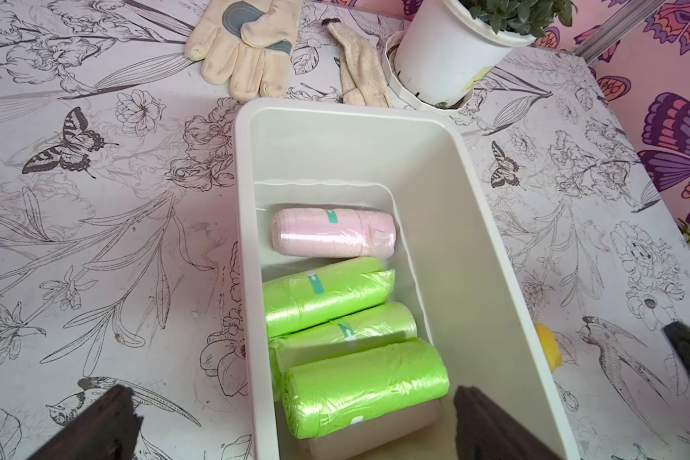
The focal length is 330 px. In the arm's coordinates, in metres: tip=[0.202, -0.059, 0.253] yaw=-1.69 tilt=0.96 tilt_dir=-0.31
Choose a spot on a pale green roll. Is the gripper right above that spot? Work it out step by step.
Pale green roll: at (340, 391)
Going straight down, the gripper lands at: (249, 401)
Error right in the image ≈ 0.079 m
Error up in the image ≈ 0.005 m
Image right, in the arm's axes = (cos(yaw), sin(yaw)) = (cos(-1.69), sin(-1.69)) = (-0.119, -0.993)
Image up, in the arm's axes = (-sin(yaw), cos(yaw)) = (0.993, -0.119)
Move = error right × image right + error up × image up = 0.079 × (-0.119, -0.993) + 0.005 × (0.993, -0.119) = (-0.004, -0.079) m
Target = tip + move = (0.202, -0.059) + (-0.004, -0.079) = (0.198, -0.138) m
Distance to move = √((-0.004)² + (-0.079)²) = 0.079 m
Lined up (within 0.02 m)? 0.079 ≥ 0.02, so no
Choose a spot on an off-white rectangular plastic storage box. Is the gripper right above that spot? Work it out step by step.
Off-white rectangular plastic storage box: at (317, 152)
Going straight down, the gripper lands at: (249, 401)
Error right in the image ≈ 0.057 m
Error up in the image ≈ 0.192 m
Image right, in the arm's axes = (cos(yaw), sin(yaw)) = (cos(-1.69), sin(-1.69)) = (-0.119, -0.993)
Image up, in the arm's axes = (-sin(yaw), cos(yaw)) = (0.993, -0.119)
Move = error right × image right + error up × image up = 0.057 × (-0.119, -0.993) + 0.192 × (0.993, -0.119) = (0.184, -0.079) m
Target = tip + move = (0.202, -0.059) + (0.184, -0.079) = (0.386, -0.138) m
Distance to move = √(0.184² + (-0.079)²) = 0.200 m
Lined up (within 0.02 m)? 0.200 ≥ 0.02, so no
